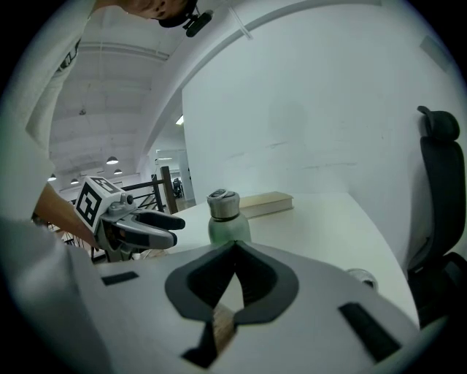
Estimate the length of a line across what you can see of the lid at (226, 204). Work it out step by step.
Real size ≈ 4.5 cm
Edges: (209, 204), (238, 204)
Apparent size = 238 - 209 = 29 px
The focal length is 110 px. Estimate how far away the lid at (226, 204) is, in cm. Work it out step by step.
Depth = focal length × real size / apparent size = 110 × 4.5 / 29 = 17.1 cm
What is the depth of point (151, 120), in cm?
188.3
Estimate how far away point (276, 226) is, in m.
0.306
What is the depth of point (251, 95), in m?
0.599
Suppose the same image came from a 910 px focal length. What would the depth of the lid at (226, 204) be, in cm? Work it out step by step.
Depth = focal length × real size / apparent size = 910 × 4.5 / 29 = 141.2 cm
